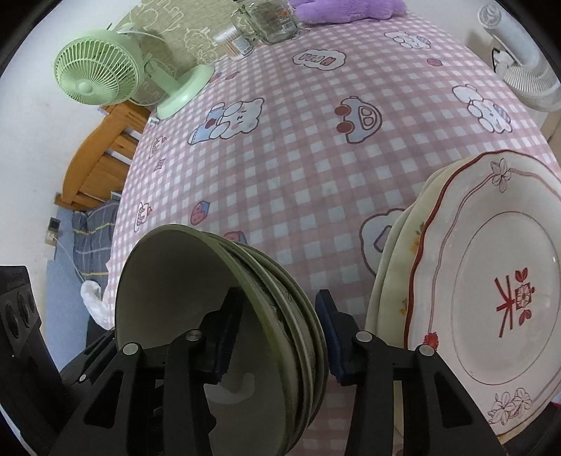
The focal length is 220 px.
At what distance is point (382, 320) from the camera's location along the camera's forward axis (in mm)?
96

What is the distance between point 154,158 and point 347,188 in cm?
35.8

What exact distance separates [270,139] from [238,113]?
0.298 feet

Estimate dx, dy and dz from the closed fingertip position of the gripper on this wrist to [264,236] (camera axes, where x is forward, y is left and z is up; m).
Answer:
(0.060, 0.014, 0.040)

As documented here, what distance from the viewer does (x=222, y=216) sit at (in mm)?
217

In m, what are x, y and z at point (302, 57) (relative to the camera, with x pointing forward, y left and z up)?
(0.244, -0.038, 0.285)

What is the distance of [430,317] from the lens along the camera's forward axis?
0.080 m

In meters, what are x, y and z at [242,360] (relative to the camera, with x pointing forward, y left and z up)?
(0.121, 0.023, -0.076)

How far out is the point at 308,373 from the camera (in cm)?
6.6

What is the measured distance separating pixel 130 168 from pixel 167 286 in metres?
0.426

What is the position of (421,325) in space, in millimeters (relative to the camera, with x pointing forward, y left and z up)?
(80, -67, -40)

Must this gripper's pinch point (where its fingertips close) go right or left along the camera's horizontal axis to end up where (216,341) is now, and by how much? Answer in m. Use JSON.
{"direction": "left", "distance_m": 0.025}

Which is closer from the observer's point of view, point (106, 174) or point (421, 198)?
point (421, 198)

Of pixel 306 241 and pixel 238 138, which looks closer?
pixel 306 241

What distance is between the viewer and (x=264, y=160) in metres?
0.212

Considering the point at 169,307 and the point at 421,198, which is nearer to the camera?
the point at 421,198

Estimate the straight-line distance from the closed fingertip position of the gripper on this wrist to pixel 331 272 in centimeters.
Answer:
4.9

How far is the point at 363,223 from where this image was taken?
155 mm

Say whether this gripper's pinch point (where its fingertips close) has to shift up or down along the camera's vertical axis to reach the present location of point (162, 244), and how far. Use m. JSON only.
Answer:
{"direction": "up", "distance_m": 0.035}

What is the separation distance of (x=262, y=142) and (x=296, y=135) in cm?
3.9

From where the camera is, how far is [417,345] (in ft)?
0.254

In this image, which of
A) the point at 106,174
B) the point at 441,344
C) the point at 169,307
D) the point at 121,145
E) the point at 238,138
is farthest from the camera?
the point at 106,174

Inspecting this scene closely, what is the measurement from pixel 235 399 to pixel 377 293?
110 mm

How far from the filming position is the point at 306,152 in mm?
193

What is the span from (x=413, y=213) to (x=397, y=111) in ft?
0.441

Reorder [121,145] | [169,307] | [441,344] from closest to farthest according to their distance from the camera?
1. [441,344]
2. [169,307]
3. [121,145]

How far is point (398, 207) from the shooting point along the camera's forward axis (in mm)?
145
